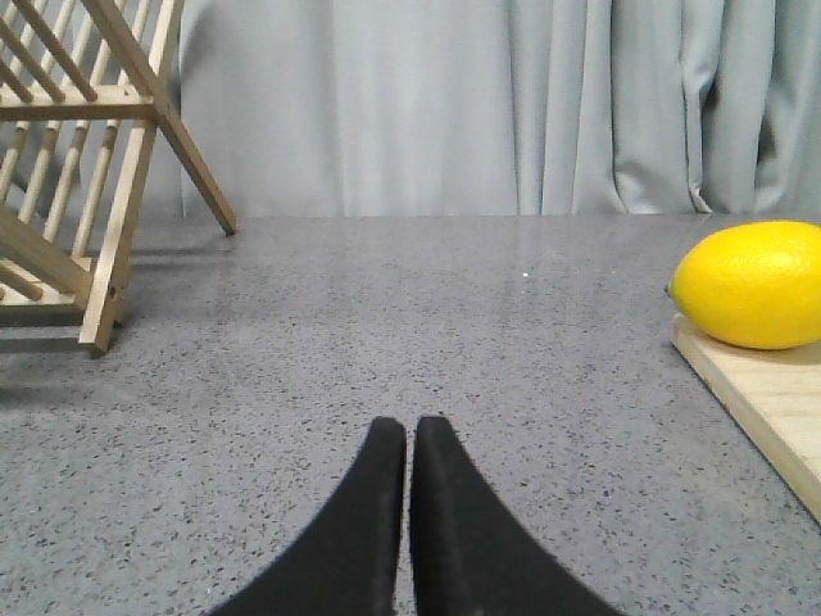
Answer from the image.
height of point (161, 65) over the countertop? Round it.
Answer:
16 centimetres
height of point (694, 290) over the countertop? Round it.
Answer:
5 centimetres
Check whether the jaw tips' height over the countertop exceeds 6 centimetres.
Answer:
yes
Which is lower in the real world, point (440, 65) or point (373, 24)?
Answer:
point (440, 65)
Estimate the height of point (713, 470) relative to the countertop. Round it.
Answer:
0 centimetres
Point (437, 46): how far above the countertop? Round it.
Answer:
17 centimetres
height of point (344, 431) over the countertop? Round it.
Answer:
0 centimetres
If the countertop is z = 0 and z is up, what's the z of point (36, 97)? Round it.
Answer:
14 centimetres
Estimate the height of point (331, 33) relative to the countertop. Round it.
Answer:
19 centimetres
